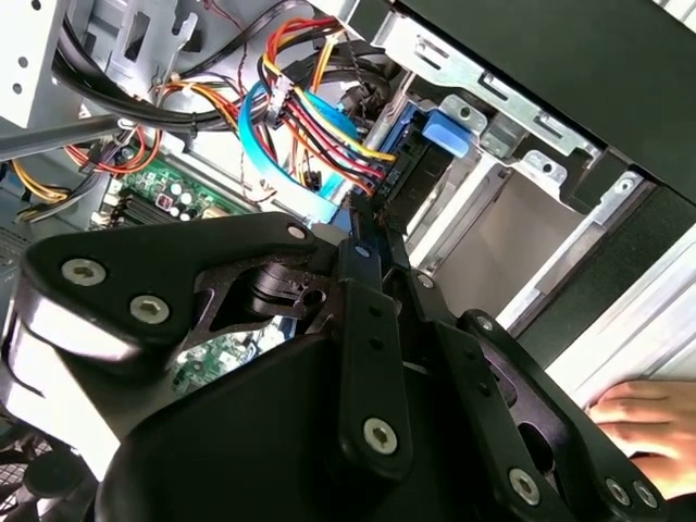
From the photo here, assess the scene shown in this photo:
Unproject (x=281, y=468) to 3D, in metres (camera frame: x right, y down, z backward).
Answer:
(-0.009, 0.030, -0.062)

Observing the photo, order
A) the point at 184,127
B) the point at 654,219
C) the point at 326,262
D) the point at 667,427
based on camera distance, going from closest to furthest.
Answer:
the point at 326,262, the point at 654,219, the point at 184,127, the point at 667,427

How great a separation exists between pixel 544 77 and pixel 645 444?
1.128ft

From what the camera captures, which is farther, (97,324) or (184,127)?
(184,127)

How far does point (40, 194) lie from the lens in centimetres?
27.7

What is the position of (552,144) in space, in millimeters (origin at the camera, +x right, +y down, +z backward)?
(67, -37, -139)

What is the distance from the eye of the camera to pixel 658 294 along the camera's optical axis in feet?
1.090

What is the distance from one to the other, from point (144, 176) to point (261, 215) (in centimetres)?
24.5

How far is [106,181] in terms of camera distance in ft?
1.050

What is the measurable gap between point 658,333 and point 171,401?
39.6 centimetres

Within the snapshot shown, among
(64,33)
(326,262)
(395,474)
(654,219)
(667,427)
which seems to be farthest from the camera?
(667,427)

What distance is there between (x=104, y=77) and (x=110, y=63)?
0.043 meters

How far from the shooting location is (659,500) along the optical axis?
0.082 m

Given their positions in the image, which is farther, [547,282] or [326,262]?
[547,282]

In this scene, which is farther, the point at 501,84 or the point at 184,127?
the point at 184,127

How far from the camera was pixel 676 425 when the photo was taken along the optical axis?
34.0 centimetres

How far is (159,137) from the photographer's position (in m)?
0.291

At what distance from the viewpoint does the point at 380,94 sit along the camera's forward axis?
260mm

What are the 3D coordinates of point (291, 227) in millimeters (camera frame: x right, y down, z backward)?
(-14, -8, -114)

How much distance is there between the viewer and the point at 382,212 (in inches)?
6.28

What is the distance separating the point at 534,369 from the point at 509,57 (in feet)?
0.295

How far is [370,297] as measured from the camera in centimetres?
9.8

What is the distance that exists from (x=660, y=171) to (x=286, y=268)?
0.122 metres
